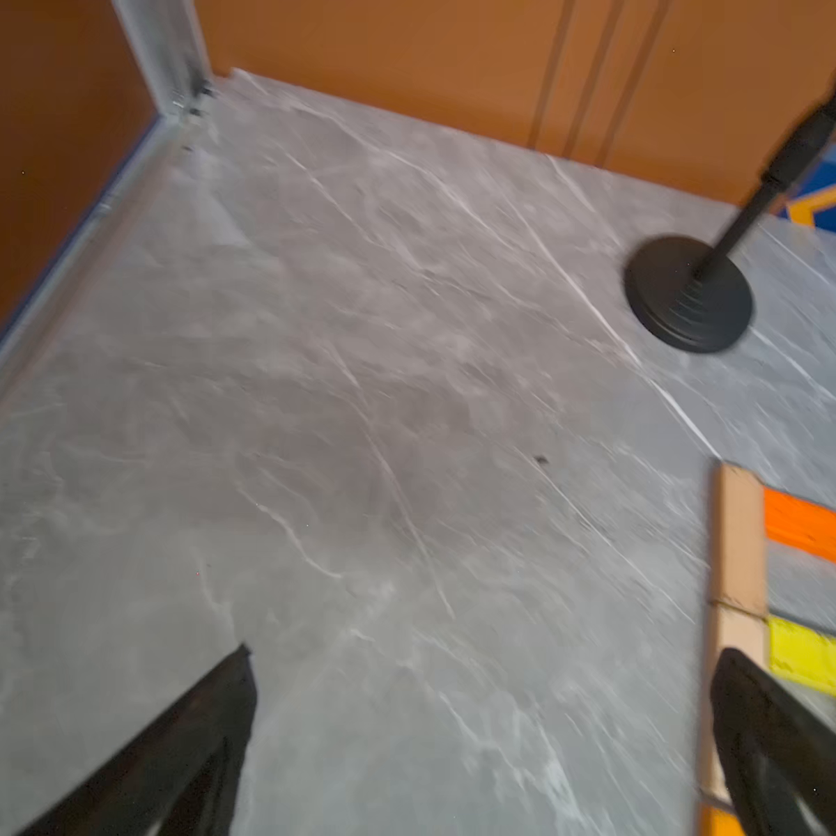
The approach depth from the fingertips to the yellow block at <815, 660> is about 120 mm.
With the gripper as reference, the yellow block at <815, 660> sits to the right.
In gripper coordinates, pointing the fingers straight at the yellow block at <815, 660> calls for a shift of 193 mm right and 158 mm down.
